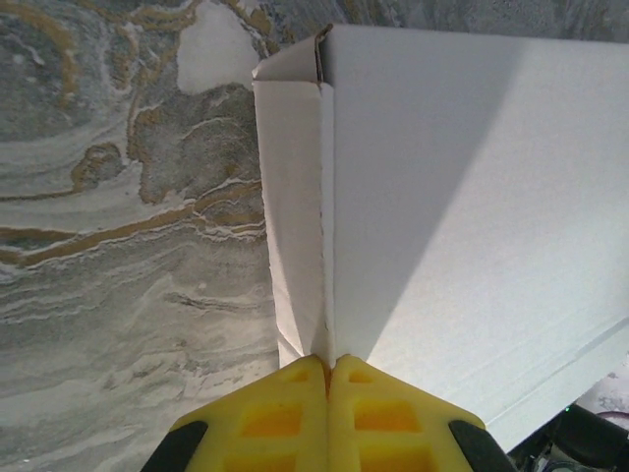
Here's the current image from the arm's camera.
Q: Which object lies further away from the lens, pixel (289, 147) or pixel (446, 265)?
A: Pixel (446, 265)
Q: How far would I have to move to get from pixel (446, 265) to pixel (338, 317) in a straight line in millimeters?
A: Approx. 36 mm
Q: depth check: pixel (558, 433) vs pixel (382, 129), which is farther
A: Pixel (558, 433)
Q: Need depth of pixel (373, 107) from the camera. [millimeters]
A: Approx. 74 mm
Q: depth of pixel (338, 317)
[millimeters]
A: Approx. 86 mm
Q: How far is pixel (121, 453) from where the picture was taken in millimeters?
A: Approx. 90 mm
